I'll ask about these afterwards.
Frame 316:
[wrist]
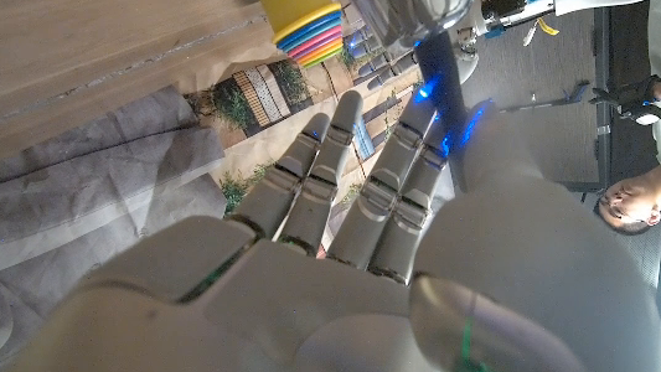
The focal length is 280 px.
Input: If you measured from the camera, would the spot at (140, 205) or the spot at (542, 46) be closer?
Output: the spot at (140, 205)
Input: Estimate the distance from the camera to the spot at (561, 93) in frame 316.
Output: 5.2 feet
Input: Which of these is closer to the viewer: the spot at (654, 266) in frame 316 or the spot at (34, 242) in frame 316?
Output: the spot at (34, 242) in frame 316
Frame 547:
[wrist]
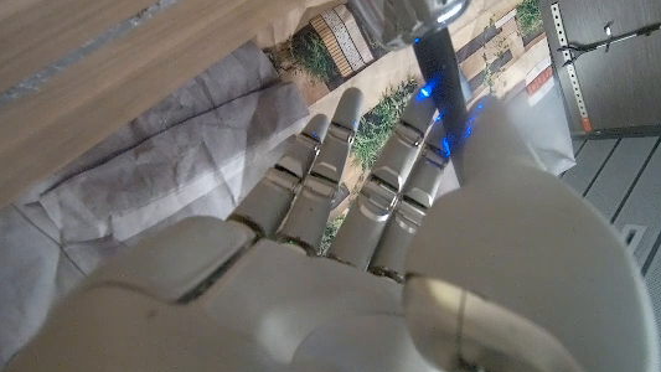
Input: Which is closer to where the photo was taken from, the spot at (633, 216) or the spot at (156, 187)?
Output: the spot at (156, 187)
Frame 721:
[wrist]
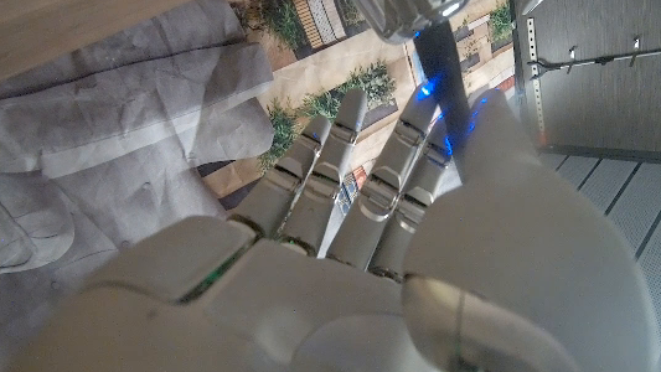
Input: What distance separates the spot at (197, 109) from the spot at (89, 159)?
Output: 0.6 feet
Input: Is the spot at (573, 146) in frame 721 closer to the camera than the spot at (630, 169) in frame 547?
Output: no
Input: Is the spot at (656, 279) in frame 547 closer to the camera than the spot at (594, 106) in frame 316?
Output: yes
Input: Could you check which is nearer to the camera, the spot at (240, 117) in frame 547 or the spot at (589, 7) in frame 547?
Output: the spot at (240, 117) in frame 547
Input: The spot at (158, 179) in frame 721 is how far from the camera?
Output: 1.8 feet
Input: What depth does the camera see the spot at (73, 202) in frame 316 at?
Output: 1.8 feet
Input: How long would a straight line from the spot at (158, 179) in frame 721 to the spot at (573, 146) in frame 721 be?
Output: 8.2 feet
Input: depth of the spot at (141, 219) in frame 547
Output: 1.6 feet
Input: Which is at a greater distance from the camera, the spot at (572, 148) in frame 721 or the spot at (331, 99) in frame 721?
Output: the spot at (572, 148) in frame 721
